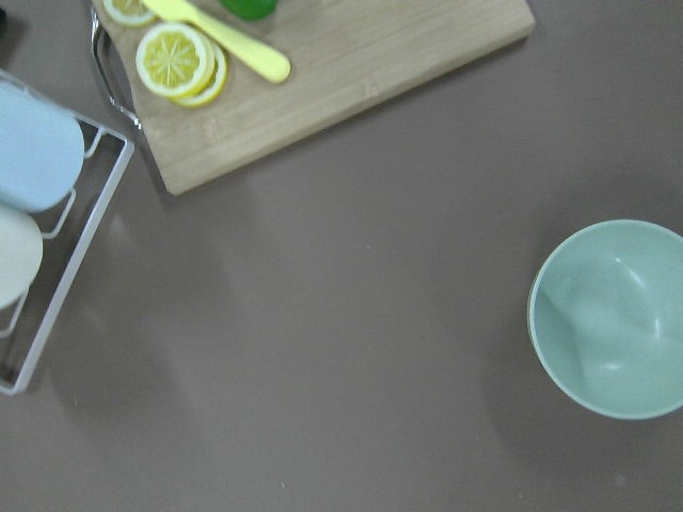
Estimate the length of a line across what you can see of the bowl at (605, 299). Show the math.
True size ~ 13.9 cm
Edges: (605, 222), (605, 415)
Size in pixels = 415 - 222 = 193 px
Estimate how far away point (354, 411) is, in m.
0.403
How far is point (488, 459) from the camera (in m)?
0.396
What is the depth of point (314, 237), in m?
0.415
